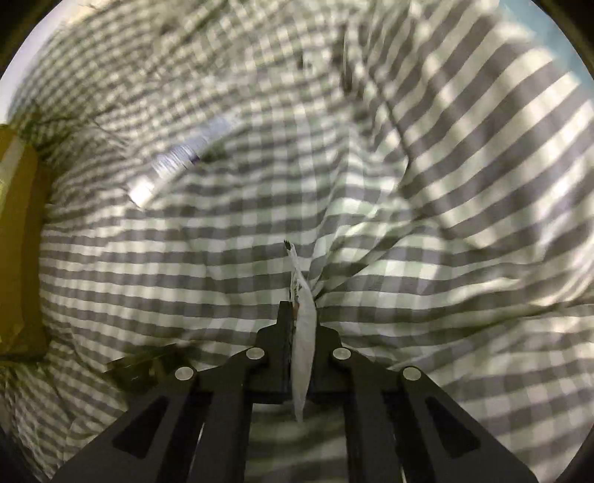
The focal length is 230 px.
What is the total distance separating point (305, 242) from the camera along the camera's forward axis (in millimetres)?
146

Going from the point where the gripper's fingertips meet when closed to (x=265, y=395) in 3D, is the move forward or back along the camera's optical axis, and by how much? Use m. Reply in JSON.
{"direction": "back", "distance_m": 0.065}

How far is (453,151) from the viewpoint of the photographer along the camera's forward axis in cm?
9.6

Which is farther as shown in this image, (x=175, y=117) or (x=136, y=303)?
(x=175, y=117)

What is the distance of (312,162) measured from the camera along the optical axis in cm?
15.9

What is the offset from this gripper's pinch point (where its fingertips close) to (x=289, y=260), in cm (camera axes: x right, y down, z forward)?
(-0.5, -2.9, 1.4)

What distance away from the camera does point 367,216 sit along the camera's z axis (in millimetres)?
130

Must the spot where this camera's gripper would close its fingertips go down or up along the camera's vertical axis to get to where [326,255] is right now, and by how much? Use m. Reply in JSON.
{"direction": "up", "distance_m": 0.033}

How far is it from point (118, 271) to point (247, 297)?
122 mm

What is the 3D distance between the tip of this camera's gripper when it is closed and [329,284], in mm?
24

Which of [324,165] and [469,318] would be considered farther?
[324,165]

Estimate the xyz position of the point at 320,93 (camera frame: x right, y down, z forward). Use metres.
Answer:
(0.021, -0.138, 0.169)

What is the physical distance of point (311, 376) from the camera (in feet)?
0.227

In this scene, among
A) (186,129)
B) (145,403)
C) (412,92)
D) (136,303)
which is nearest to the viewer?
(145,403)

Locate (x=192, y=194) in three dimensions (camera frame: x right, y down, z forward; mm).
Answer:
(-82, -43, 165)

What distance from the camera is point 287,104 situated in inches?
7.17

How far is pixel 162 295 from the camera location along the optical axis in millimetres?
146

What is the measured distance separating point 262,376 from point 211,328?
83 millimetres

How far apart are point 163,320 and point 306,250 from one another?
115 millimetres

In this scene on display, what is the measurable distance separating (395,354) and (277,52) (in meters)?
0.270

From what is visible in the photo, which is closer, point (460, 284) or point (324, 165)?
point (460, 284)

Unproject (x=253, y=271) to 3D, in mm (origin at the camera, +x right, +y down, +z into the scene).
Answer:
(-28, 15, 146)

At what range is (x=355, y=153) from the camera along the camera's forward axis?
0.483 ft

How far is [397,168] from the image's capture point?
0.446 feet

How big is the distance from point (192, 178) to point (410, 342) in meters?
0.194

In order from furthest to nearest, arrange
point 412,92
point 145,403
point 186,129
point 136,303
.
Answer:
point 186,129 > point 136,303 > point 412,92 > point 145,403

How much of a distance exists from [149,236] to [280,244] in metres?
0.111
